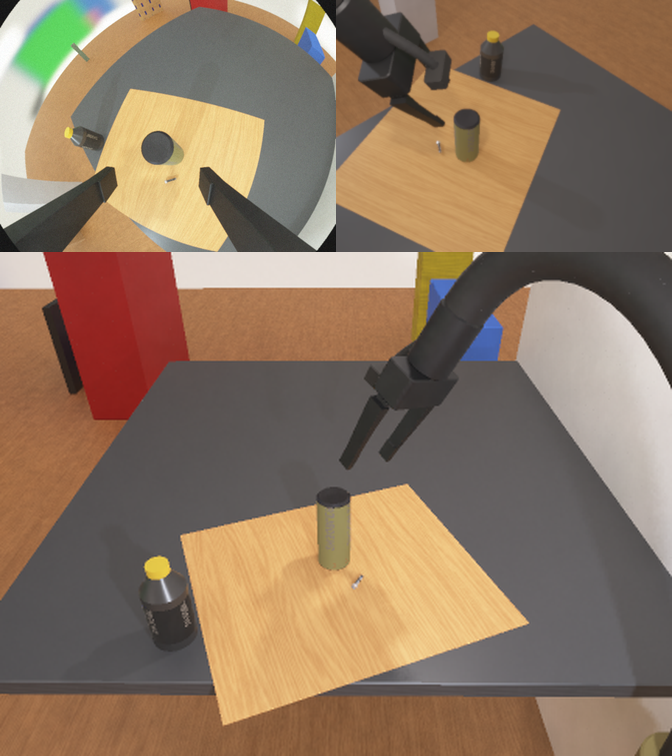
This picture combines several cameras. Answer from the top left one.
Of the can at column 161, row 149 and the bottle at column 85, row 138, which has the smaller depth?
the can
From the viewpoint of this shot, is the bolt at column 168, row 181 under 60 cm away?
yes
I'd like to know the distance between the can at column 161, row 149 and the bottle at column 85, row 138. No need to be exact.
26 cm
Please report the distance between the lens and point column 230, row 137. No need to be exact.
28 cm
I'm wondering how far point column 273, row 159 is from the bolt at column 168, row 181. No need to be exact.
28 cm
